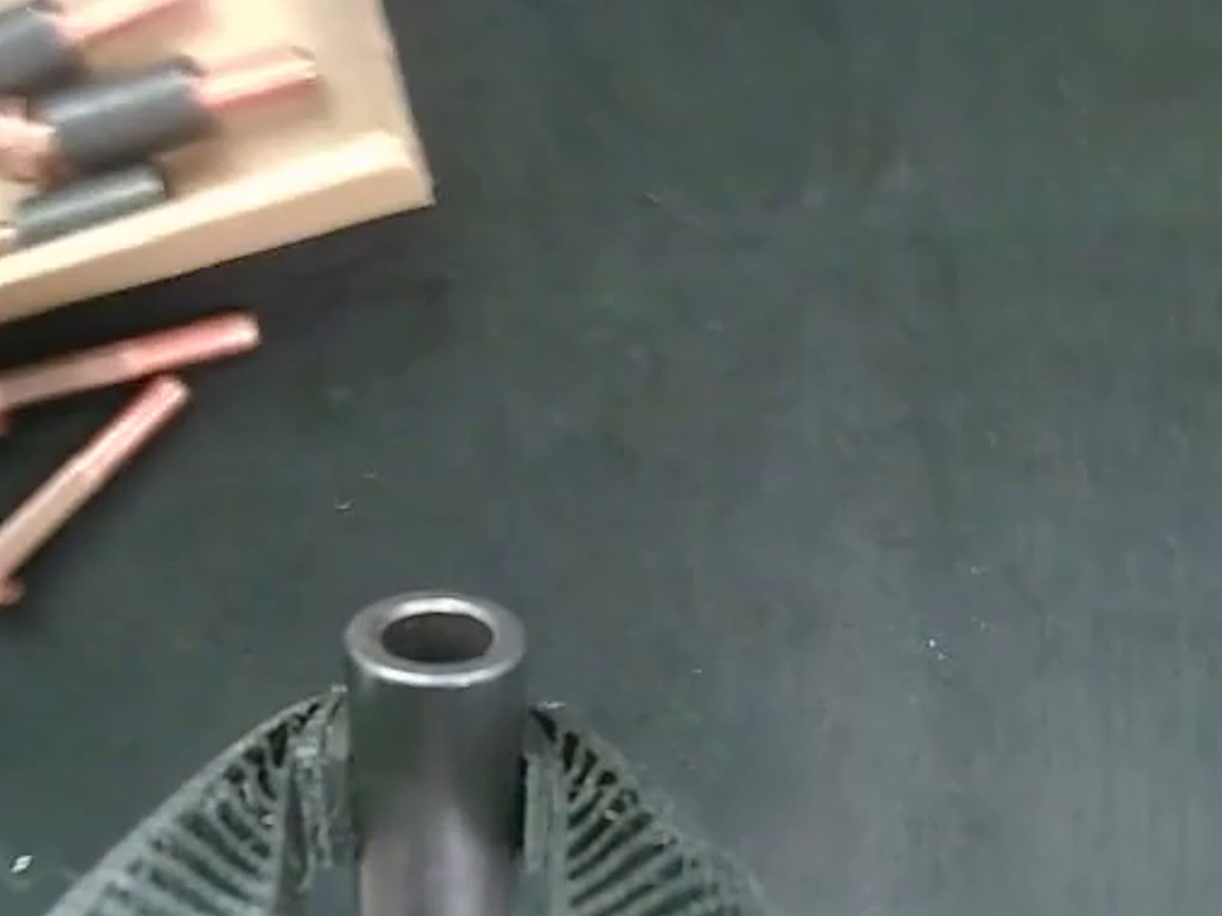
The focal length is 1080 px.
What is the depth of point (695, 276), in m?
0.259
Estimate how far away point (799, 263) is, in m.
0.257
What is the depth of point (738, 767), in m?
0.269
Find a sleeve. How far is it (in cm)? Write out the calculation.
Location: (427, 774)
Endpoints: (353, 774), (521, 774)
Span in the image = 521 - 353 = 168 px
True span ~ 1.9 cm
Distance from the camera = focal length * true span / span in the image = 1080 * 1.9 / 168 = 12.2 cm
